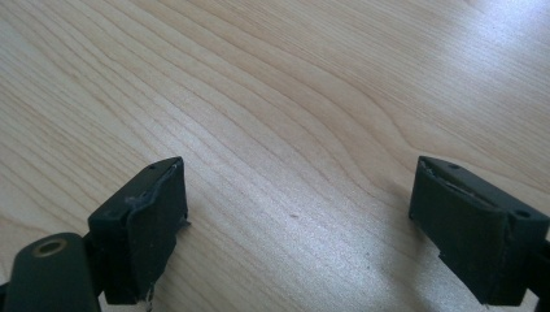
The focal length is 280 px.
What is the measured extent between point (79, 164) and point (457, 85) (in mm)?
169

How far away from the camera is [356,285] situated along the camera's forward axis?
9.2cm

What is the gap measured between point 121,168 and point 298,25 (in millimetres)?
113

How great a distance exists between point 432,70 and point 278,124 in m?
0.081

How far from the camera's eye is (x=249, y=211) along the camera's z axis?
0.103 metres

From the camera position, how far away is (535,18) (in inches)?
5.99

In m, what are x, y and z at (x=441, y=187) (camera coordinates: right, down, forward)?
(0.044, 0.008, 0.073)

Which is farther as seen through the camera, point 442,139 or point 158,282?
point 442,139

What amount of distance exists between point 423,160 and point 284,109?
6.1cm

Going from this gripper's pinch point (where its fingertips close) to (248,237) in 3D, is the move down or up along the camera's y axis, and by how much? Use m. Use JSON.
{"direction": "down", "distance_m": 0.022}

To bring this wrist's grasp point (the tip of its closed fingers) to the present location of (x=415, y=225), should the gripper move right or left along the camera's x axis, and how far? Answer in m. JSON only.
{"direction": "right", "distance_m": 0.042}

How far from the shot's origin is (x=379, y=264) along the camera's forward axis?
95 mm

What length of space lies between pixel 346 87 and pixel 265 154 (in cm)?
5.1

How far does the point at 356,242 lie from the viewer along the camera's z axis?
0.323 feet

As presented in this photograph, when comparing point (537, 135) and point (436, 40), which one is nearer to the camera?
point (537, 135)

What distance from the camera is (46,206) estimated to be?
0.104m

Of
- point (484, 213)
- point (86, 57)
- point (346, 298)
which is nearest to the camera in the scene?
point (484, 213)

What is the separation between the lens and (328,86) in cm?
13.1

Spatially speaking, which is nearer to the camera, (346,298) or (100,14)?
(346,298)

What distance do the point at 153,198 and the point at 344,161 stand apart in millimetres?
73

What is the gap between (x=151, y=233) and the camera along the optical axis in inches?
2.68

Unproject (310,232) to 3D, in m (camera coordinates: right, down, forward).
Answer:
(0.013, 0.027, 0.100)

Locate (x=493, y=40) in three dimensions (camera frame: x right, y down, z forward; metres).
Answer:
(0.114, -0.059, 0.145)

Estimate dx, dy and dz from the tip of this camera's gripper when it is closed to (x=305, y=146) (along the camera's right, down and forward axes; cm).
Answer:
(0.4, -1.0, 0.4)

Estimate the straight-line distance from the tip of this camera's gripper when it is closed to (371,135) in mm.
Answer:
36

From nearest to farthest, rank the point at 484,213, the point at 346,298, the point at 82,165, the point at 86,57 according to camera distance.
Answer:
the point at 484,213 < the point at 346,298 < the point at 82,165 < the point at 86,57

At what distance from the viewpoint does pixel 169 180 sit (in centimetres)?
7.8
